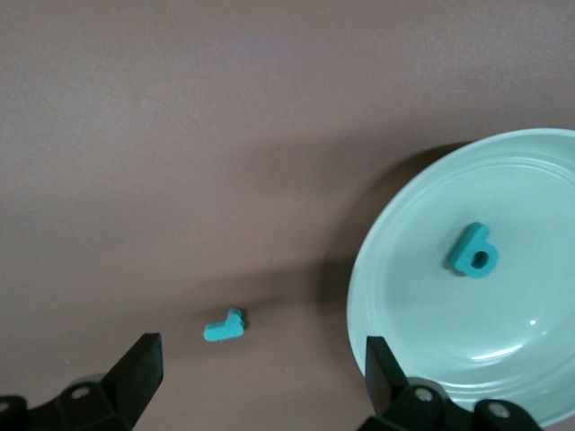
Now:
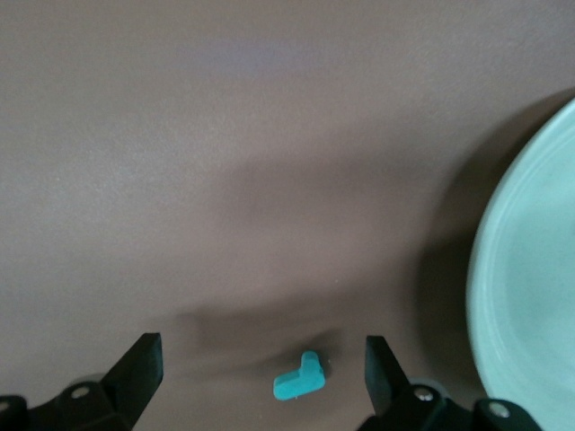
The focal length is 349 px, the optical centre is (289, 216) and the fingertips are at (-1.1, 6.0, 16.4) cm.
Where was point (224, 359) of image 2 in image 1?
[168, 306]
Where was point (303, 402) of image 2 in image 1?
[225, 345]
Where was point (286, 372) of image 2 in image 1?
[215, 321]
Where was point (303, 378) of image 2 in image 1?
[227, 327]
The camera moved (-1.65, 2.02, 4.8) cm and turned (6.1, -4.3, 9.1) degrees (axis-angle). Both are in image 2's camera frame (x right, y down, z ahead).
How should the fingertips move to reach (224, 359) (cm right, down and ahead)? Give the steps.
Match in image 1: (168, 306)
Lens distortion: small
Corrected for the turn = (168, 306) rotated by (-6.1, 4.3, -9.1) degrees = (212, 361)
Parallax in x = 212 - 224 = -12 px
Pixels from centre = 212 - 289 = -77 px
Depth = (focal length × move right - pixels from centre × move ahead) / parallax = (349 × (-1.65) - (-77) × 4.8) / (-12) = (-575.85 - (-369.6)) / (-12) = -206.25 / (-12) = 17.2 cm
Right of the camera = (x - centre x) × depth / focal length = (224 - 289) × 17.2 / 349 = -3.2 cm
Down from the camera = (y - centre y) × depth / focal length = (359 - 216) × 17.2 / 349 = 7.0 cm
Offset = (right, down, depth) - fingertips = (-3.2, 7.0, 17.2) - (-1.1, 6.0, 16.4) = (-2.1, 1.0, 0.8) cm
Would the fingertips close on that exact spot? maybe
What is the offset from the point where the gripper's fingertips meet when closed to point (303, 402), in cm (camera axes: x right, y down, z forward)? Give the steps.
Match in image 1: (225, 345)
Lens distortion: small
Corrected for the turn = (225, 345) rotated by (-6.1, 4.3, -9.1) degrees = (274, 395)
Parallax in x = 274 - 303 = -29 px
Pixels from centre = 274 - 289 = -15 px
Depth = (focal length × move right - pixels from centre × move ahead) / parallax = (349 × (-1.65) - (-15) × 4.8) / (-29) = (-575.85 - (-72)) / (-29) = -503.85 / (-29) = 17.4 cm
Right of the camera = (x - centre x) × depth / focal length = (303 - 289) × 17.4 / 349 = 0.7 cm
Down from the camera = (y - centre y) × depth / focal length = (402 - 216) × 17.4 / 349 = 9.3 cm
Offset = (right, down, depth) - fingertips = (0.7, 9.3, 17.4) - (-1.1, 6.0, 16.4) = (1.8, 3.3, 1.0) cm
Would the fingertips close on that exact spot? no
